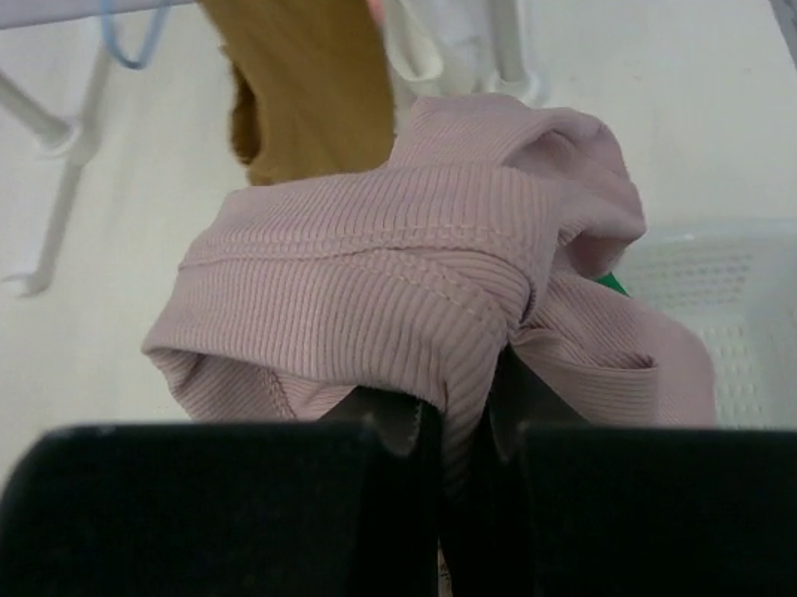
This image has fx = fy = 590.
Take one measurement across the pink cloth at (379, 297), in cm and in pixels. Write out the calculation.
Real size ~ 12.0 cm
Opposite edges: (145, 342), (622, 251)
Size in pixels = sqrt((622 - 145)**2 + (342 - 251)**2) = 486 px
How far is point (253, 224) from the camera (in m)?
0.114
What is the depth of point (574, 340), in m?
0.150
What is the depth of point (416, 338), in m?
0.092
